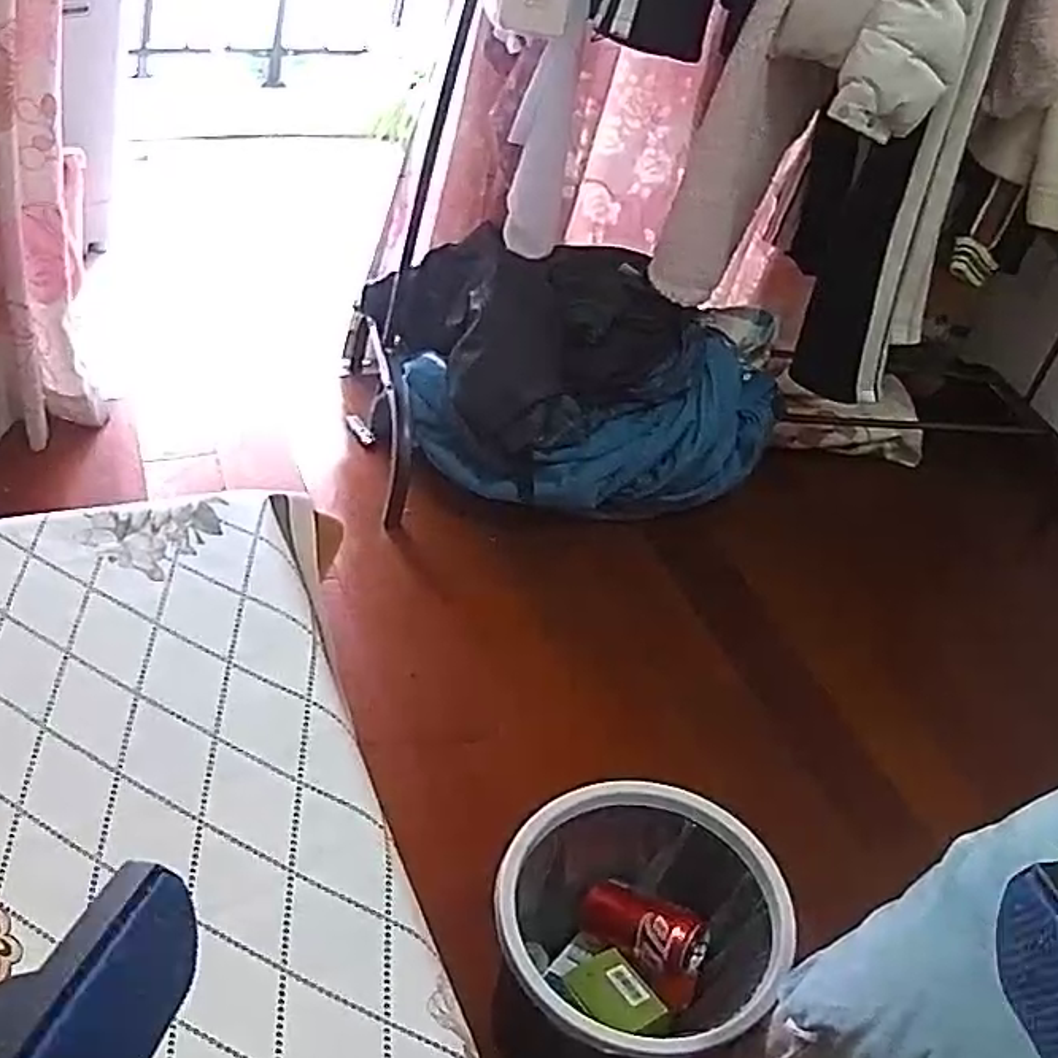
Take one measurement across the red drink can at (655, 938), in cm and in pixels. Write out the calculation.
True size ≈ 12.7 cm
Edge pixels: (578, 907), (705, 959)
Size in pixels = √((705 − 578)² + (959 − 907)²) = 137 px
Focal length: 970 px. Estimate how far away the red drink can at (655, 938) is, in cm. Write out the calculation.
Depth = focal length × true size ÷ size in pixels = 970 × 12.7 ÷ 137 = 89.9 cm
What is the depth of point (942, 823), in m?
1.26
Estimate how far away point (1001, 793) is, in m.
1.32
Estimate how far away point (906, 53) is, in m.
0.98
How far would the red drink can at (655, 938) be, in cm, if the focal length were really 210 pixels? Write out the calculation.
Depth = focal length × true size ÷ size in pixels = 210 × 12.7 ÷ 137 = 19.5 cm
